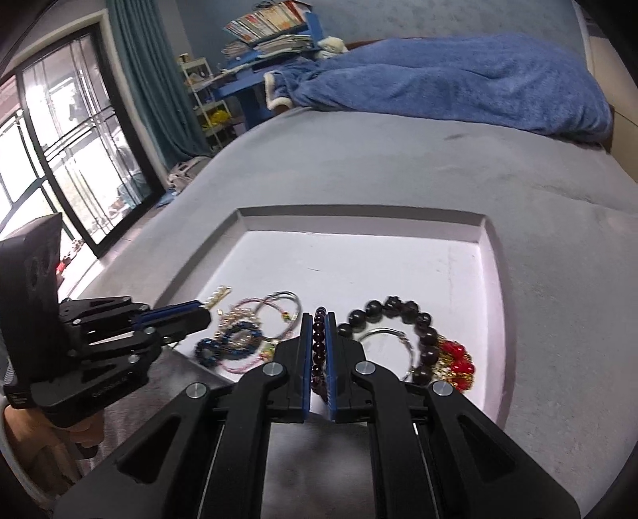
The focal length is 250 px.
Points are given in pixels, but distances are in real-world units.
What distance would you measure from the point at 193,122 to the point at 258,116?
23.13 inches

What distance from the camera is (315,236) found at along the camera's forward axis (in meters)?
0.276

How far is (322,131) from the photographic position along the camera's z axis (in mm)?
631

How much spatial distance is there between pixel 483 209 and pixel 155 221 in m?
0.602

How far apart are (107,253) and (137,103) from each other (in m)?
1.213

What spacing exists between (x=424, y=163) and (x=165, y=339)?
42.9cm

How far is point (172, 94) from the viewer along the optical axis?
139.0 centimetres

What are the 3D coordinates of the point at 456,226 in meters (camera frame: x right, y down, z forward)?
(0.135, -0.034, 0.207)

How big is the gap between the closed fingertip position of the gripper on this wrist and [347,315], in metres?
0.069

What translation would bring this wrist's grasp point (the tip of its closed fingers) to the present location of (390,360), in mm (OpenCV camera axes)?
(51, 32, 27)

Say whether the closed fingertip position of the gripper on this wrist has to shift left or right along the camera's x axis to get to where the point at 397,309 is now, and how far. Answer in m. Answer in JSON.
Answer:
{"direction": "right", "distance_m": 0.061}

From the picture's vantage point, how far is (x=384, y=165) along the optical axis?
1.268ft

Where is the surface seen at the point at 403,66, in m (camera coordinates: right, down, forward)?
(0.355, -0.796, 0.713)

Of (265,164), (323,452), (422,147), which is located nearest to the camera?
(323,452)

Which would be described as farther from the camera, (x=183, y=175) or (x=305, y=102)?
(x=183, y=175)

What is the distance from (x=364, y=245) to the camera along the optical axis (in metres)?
0.246

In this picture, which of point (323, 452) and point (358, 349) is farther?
point (323, 452)

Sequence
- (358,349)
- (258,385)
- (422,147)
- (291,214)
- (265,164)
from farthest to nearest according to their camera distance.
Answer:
(265,164) → (422,147) → (291,214) → (358,349) → (258,385)

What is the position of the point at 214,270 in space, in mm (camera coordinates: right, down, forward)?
(-120, 10, 274)

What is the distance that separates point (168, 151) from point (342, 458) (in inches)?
83.51

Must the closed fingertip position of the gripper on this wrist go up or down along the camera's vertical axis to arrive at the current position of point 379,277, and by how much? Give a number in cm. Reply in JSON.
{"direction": "up", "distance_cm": 2.3}

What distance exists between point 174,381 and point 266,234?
7.95 inches

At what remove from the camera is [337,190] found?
1.164ft

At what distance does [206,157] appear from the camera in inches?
59.99

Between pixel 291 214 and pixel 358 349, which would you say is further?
pixel 291 214

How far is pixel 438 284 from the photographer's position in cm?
19.0

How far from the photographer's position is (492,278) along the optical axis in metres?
0.163
